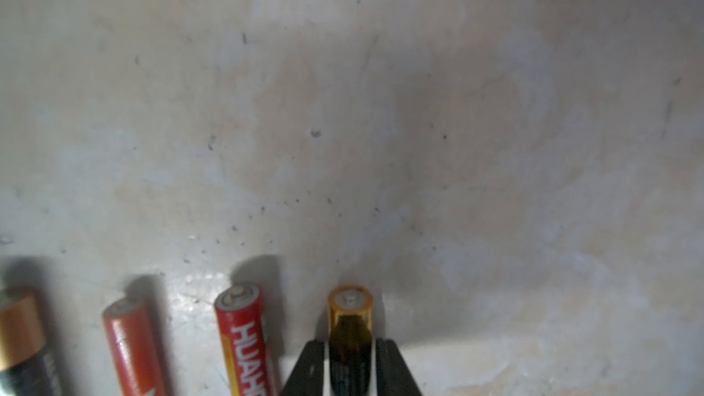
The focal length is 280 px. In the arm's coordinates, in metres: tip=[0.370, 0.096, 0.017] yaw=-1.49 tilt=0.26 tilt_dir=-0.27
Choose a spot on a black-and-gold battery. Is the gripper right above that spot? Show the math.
Black-and-gold battery: at (349, 368)
Spot straight below the gripper: (350, 361)
Gap right in the image: about -0.002 m
Gap up in the image: about 0.005 m (measured parallel to the ground, though from here the point appears below the landing spot)
Image right, in the arm's axes = (cos(yaw), sin(yaw)) = (cos(-1.49), sin(-1.49)) = (0.081, -0.997)
Image up, in the arm's axes = (-sin(yaw), cos(yaw)) = (0.997, 0.081)
Move = gap right * image right + gap up * image up = -0.002 * (0.081, -0.997) + 0.005 * (0.997, 0.081) = (0.005, 0.002) m
New position = tip + move = (0.370, 0.096) + (0.005, 0.002) = (0.375, 0.098) m
Length of the move = sqrt(0.005^2 + 0.002^2) = 0.005 m
Lined up (within 0.02 m)? 0.005 < 0.02, so yes
